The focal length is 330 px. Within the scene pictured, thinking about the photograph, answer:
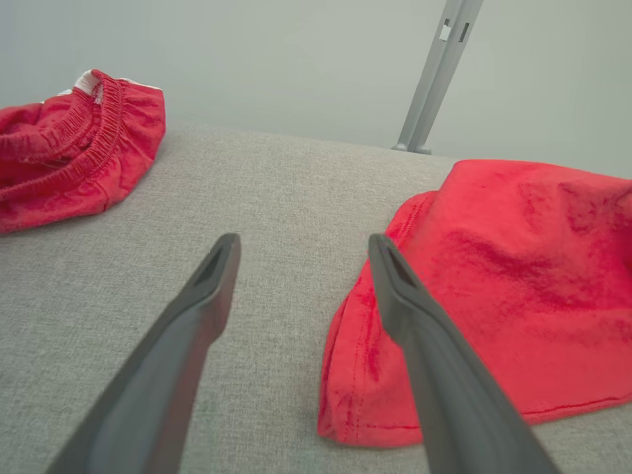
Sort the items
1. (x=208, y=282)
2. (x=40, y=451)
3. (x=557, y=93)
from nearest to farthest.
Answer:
1. (x=208, y=282)
2. (x=40, y=451)
3. (x=557, y=93)

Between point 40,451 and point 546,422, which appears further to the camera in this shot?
point 546,422

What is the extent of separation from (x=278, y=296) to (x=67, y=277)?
0.13 metres

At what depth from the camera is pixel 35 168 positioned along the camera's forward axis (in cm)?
19.2

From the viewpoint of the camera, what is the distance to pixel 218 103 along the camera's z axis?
2.121 feet

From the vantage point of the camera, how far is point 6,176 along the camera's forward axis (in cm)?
18.4

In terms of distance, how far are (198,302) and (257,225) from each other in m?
0.17

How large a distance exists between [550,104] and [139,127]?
2.774 feet

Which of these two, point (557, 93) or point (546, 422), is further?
point (557, 93)

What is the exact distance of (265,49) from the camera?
0.59 m

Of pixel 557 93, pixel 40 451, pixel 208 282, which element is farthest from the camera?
pixel 557 93

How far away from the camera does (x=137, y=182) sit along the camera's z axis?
0.26 meters

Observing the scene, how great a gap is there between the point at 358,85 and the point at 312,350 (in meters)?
0.62

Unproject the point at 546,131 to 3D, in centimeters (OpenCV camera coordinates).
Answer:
(54.2, -24.9, 77.7)

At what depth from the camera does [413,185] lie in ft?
1.09

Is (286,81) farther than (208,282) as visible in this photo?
Yes

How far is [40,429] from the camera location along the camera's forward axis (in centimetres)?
13.0

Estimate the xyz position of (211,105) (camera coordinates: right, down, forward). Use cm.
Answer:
(-21.4, -27.1, 64.5)

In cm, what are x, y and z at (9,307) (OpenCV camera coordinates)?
(-16.8, 3.9, 16.3)

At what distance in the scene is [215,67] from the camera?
1.966ft

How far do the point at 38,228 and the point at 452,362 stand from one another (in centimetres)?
25.8

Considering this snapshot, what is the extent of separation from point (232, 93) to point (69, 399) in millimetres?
620

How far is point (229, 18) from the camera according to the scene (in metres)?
0.55
